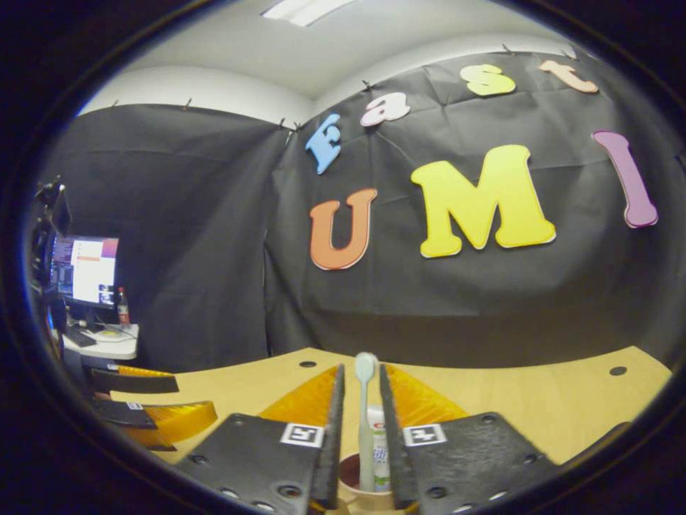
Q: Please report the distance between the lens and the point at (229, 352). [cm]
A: Estimated at 84 cm.
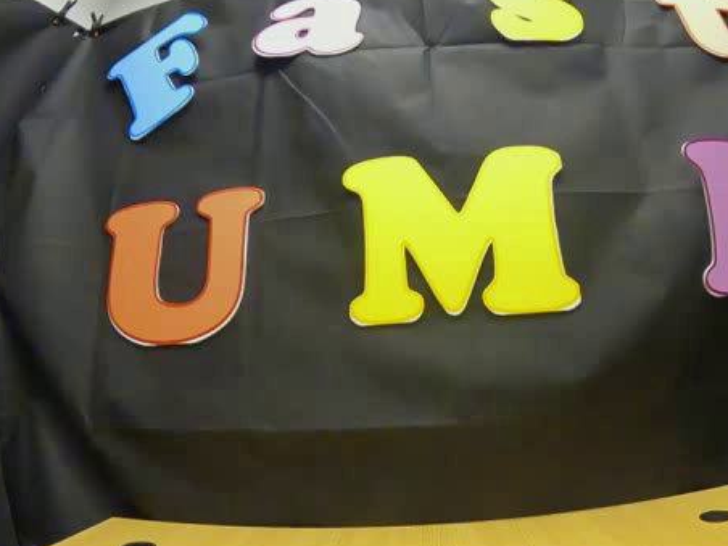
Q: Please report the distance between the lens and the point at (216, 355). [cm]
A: Estimated at 76 cm.
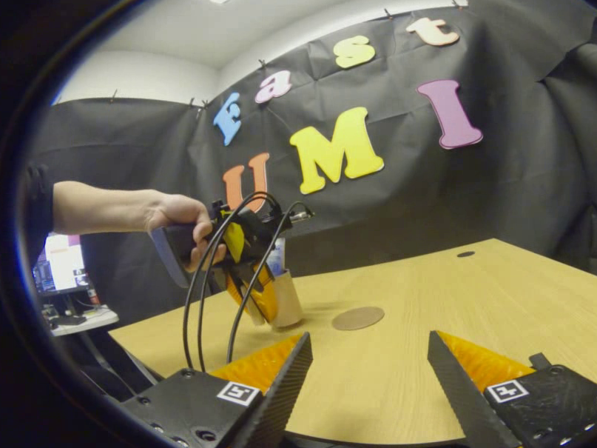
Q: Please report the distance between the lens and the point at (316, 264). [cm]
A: Estimated at 91 cm.
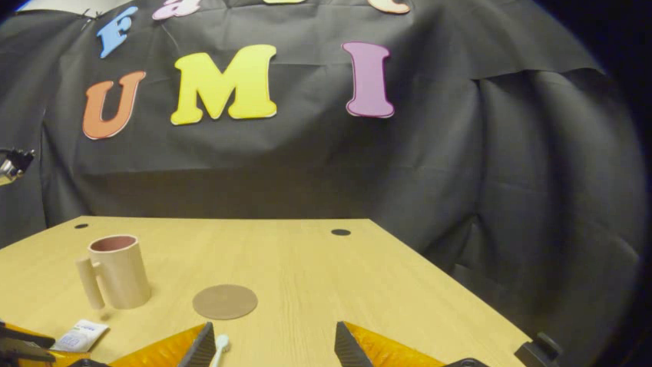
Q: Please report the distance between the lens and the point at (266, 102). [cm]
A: Estimated at 69 cm.
